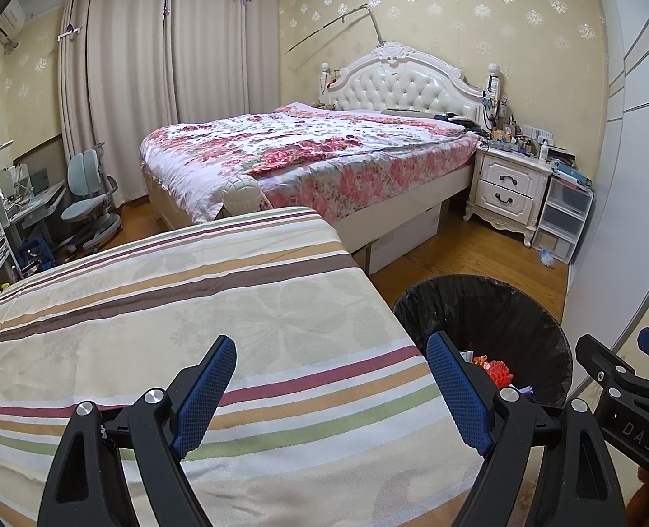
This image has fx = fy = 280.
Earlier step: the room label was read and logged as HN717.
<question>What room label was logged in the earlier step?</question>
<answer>The room label logged was HN717.</answer>
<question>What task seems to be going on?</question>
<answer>Possibly tidying up a bedroom</answer>
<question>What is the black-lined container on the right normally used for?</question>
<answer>It is normally used for holding trash.</answer>
<question>i need the depth for the floral bed at column 309, row 157
Answer in centimeters.</question>
<answer>76.9 centimeters</answer>
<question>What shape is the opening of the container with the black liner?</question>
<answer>The opening is round.</answer>
